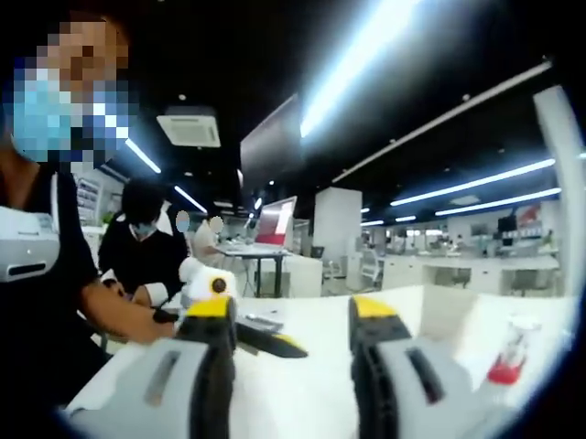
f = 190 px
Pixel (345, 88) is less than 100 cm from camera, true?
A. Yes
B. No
B. No
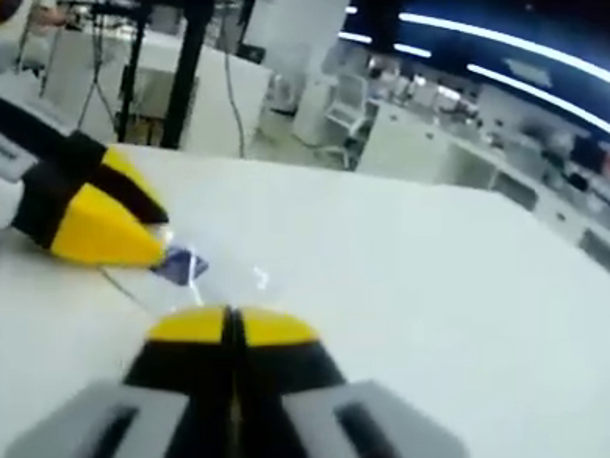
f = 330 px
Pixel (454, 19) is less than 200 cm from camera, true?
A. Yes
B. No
B. No
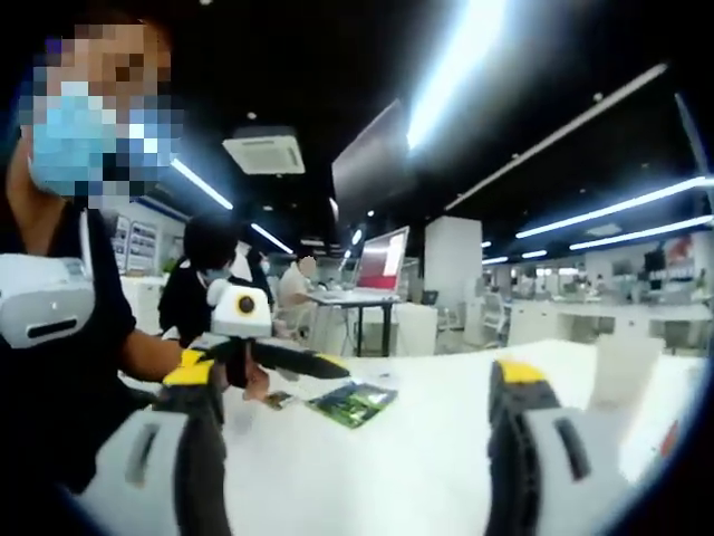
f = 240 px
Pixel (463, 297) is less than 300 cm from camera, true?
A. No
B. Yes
A. No
